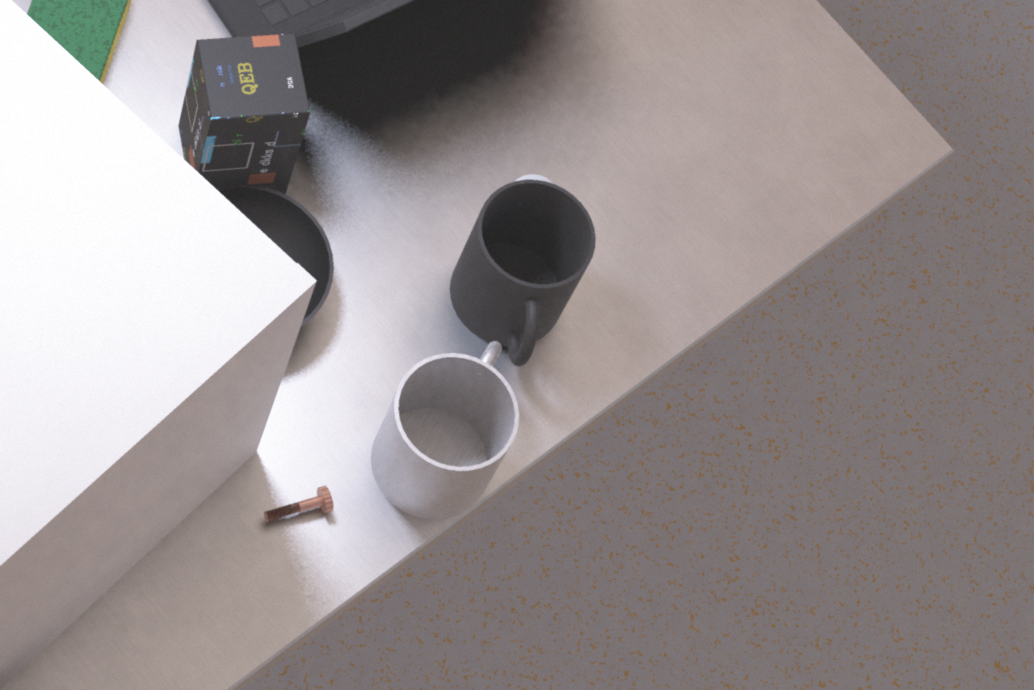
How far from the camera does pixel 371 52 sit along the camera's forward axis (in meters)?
2.082

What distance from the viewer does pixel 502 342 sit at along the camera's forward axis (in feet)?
6.548

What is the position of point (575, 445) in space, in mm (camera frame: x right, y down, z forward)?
(66, 114, 2996)

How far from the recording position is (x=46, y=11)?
1987 millimetres

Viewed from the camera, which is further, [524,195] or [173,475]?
[524,195]

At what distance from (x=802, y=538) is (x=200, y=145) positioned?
1270 millimetres

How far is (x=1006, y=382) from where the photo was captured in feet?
10.347

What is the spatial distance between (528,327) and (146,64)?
376mm

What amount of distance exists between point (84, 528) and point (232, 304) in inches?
6.61

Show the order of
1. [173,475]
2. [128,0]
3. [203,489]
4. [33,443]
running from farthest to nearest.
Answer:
[128,0]
[203,489]
[173,475]
[33,443]

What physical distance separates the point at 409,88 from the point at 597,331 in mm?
246

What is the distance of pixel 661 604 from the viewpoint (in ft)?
9.642

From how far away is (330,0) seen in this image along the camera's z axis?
2.079m

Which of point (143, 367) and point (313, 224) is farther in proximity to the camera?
point (313, 224)

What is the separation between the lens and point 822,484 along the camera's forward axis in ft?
9.988

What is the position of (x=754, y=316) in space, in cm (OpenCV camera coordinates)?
(28.1, -3.4, 311.6)

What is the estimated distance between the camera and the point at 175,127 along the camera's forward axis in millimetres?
2017
